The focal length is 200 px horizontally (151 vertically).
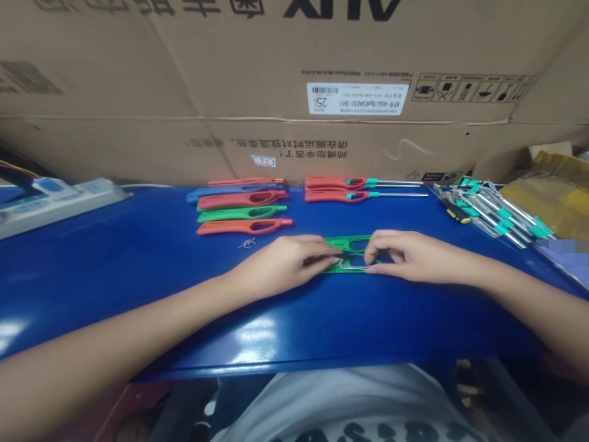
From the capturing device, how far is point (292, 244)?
227 millimetres

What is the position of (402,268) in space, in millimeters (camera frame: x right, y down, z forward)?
(126, 75, 210)

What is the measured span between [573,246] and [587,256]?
2.1 cm

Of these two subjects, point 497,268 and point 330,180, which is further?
point 330,180

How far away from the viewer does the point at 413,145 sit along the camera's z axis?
0.326 m

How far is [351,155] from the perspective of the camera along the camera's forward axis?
368 mm

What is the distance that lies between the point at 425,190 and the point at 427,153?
0.111 metres

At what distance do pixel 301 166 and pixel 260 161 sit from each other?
3.13 inches

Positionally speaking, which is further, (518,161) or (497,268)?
(518,161)

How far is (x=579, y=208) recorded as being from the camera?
226 millimetres

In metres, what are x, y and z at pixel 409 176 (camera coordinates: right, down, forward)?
(0.255, -0.133, 0.395)

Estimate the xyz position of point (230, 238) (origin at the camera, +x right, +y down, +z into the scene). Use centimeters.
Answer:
(-9.9, 3.8, 35.1)

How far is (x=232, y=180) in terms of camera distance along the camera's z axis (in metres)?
0.451

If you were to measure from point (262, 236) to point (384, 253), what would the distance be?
203 mm

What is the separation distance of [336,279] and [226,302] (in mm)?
129

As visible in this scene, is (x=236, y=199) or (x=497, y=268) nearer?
(x=497, y=268)

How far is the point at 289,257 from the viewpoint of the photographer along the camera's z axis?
0.718 feet

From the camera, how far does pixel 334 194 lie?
39.6 cm

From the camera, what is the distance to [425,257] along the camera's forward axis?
0.631ft

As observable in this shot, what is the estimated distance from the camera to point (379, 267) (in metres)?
0.241

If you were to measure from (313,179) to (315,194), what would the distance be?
0.044 meters
